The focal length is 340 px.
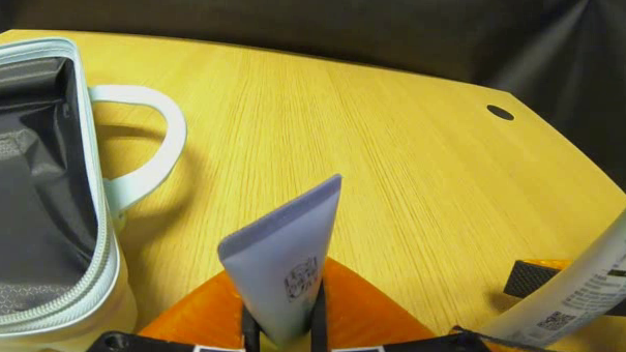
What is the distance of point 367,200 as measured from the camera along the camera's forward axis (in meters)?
0.275

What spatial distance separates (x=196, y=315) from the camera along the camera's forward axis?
93mm

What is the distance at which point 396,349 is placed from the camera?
0.074 m

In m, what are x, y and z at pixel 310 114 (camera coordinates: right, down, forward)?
(-0.002, -0.080, 0.372)

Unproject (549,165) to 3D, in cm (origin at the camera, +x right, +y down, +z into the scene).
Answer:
(35.7, -0.2, 40.8)

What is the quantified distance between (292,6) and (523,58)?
0.504 metres

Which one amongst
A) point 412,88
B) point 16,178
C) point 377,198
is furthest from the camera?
point 412,88

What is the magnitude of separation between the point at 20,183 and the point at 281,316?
0.701 feet

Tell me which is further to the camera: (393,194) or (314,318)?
(393,194)

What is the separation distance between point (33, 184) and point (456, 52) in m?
0.652

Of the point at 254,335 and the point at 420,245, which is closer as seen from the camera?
the point at 254,335

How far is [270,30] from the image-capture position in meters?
0.488

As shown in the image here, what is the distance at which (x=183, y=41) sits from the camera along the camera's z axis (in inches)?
19.41

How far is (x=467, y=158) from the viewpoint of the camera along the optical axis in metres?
0.366

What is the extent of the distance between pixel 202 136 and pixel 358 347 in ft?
0.861

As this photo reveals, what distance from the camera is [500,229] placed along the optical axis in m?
0.280

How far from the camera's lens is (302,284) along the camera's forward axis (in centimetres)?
9.0

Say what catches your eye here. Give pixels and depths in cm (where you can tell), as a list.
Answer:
- grey tube (284,260)
- tabletop (354,130): 36.1 cm
